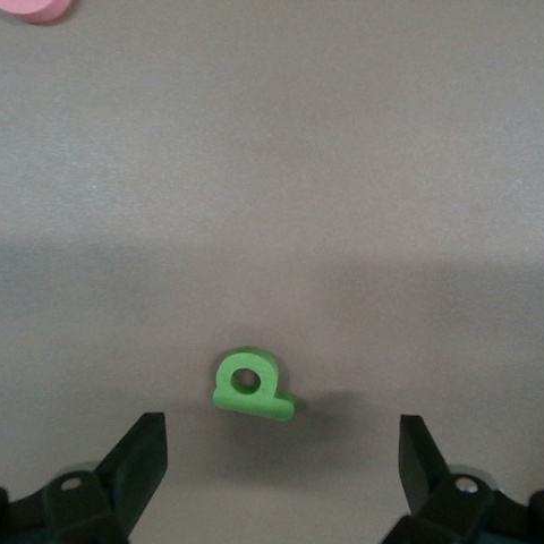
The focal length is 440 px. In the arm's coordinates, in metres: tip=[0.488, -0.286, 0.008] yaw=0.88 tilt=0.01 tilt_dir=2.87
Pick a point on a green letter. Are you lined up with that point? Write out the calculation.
Green letter: at (251, 384)
Going straight down, the gripper lands at: (284, 424)
Gap right in the picture: about -0.013 m
Gap up in the picture: about 0.018 m
Picture right, in the arm's axes = (cos(yaw), sin(yaw)) = (cos(0.88), sin(0.88)) = (0.637, 0.771)
Picture up, in the arm's axes = (-sin(yaw), cos(yaw)) = (-0.771, 0.637)
Move = gap right * picture right + gap up * picture up = -0.013 * (0.637, 0.771) + 0.018 * (-0.771, 0.637) = (-0.022, 0.001) m
Target = tip + move = (0.488, -0.286) + (-0.022, 0.001) = (0.466, -0.285) m
Distance to move = sqrt((-0.022)^2 + 0.001^2) = 0.022 m
Lined up (within 0.02 m)? 0.022 >= 0.02, so no
